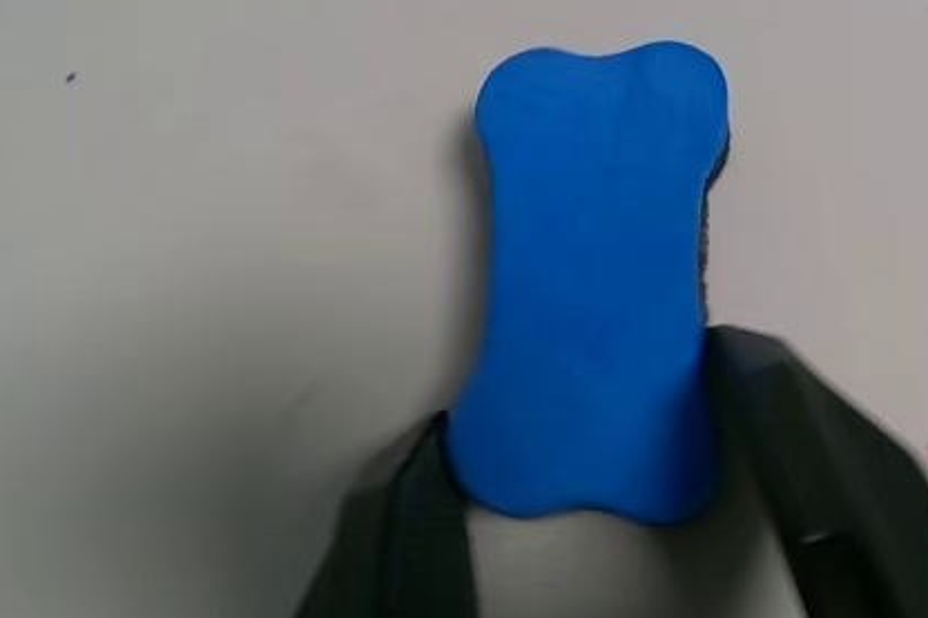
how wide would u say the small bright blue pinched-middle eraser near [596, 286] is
3.2cm
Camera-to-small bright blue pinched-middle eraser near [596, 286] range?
13.3cm
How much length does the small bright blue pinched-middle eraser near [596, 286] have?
7.1cm
